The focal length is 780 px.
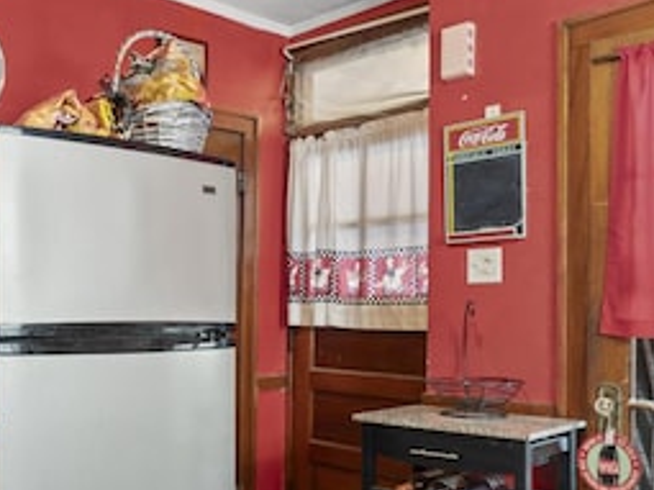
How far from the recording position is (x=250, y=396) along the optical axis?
13.0ft

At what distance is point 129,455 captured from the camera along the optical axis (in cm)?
213

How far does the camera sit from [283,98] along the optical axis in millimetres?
4269

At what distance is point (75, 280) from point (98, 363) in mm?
240

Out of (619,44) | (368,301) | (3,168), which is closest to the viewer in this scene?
(3,168)

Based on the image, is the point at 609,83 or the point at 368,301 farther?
the point at 368,301

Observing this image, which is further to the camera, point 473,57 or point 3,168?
point 473,57

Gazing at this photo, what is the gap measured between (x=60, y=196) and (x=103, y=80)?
1221mm

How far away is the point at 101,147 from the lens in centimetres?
214

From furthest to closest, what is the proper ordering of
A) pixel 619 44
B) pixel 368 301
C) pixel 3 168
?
1. pixel 368 301
2. pixel 619 44
3. pixel 3 168

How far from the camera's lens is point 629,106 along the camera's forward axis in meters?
2.85

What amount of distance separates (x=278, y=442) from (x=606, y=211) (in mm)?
2010

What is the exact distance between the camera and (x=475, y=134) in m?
3.19

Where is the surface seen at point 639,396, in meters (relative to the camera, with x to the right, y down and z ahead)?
(0.97, 0.51, 2.80)

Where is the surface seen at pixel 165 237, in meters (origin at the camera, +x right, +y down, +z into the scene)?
(-0.49, -0.03, 2.31)

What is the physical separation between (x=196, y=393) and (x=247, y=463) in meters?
1.69

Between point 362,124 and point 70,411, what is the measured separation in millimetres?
2368

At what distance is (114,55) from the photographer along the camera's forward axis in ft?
11.3

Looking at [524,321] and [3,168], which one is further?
[524,321]

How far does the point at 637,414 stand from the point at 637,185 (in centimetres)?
73

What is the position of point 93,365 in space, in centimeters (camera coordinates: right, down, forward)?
(-64, 33, 205)

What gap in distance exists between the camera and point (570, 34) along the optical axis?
3.03 m

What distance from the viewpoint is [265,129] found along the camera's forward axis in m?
4.19
